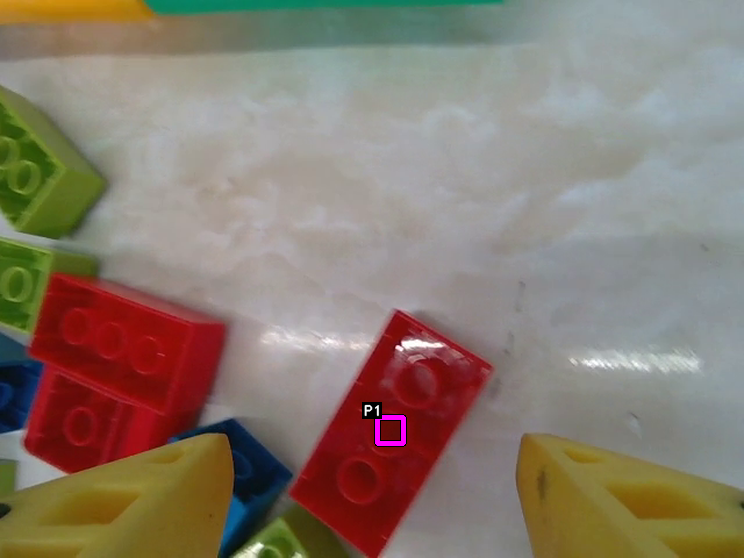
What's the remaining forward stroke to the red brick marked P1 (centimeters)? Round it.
3 cm
